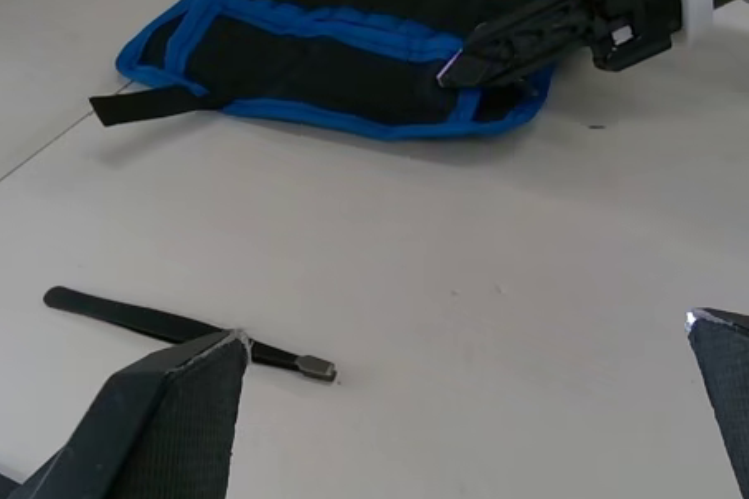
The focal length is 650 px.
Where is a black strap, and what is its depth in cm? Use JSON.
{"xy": [154, 104], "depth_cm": 30.7}
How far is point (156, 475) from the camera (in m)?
0.068
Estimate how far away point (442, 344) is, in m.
0.239
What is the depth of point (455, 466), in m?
0.208
